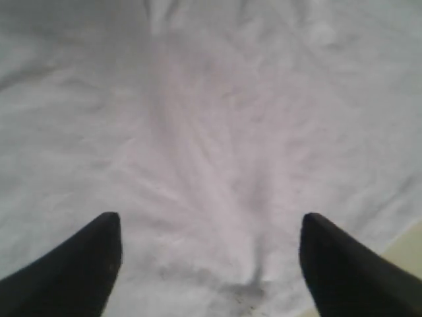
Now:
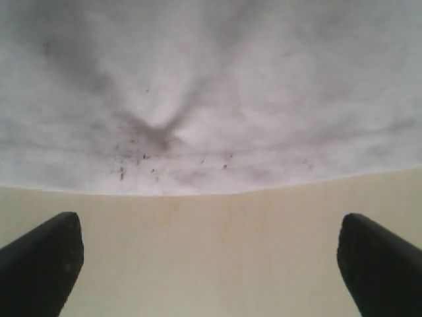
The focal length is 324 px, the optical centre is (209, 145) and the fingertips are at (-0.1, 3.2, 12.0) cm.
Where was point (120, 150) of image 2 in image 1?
[234, 313]
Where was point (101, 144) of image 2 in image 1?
[221, 315]
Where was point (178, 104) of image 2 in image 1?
[253, 260]
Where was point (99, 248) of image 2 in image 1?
out of view
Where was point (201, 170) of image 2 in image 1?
[293, 294]
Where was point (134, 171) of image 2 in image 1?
out of view
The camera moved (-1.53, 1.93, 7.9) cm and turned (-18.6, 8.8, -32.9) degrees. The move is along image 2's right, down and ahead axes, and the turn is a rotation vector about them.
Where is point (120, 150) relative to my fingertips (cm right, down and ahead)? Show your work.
Match in image 1: (234, 313)
Lens distortion: small, but the parallax is too slight for a reliable depth
Depth ≈ 15.3 cm
Right of the camera = (x - centre x) × depth / focal length = (120 - 209) × 15.3 / 324 = -4.2 cm
Down from the camera = (y - centre y) × depth / focal length = (150 - 145) × 15.3 / 324 = 0.2 cm
Offset = (right, down, depth) - fingertips = (-4.2, 0.2, 15.3) - (-0.1, 3.2, 12.0) = (-4.1, -3.0, 3.3) cm
Would the fingertips close on that exact spot? no
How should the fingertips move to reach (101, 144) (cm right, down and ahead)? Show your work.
Match in image 1: (221, 315)
Lens distortion: small, but the parallax is too slight for a reliable depth
Depth ≈ 15.2 cm
Right of the camera = (x - centre x) × depth / focal length = (101 - 209) × 15.2 / 324 = -5.1 cm
Down from the camera = (y - centre y) × depth / focal length = (144 - 145) × 15.2 / 324 = 0.0 cm
Offset = (right, down, depth) - fingertips = (-5.1, 0.0, 15.2) - (-0.1, 3.2, 12.0) = (-5.0, -3.2, 3.2) cm
Would the fingertips close on that exact spot? no
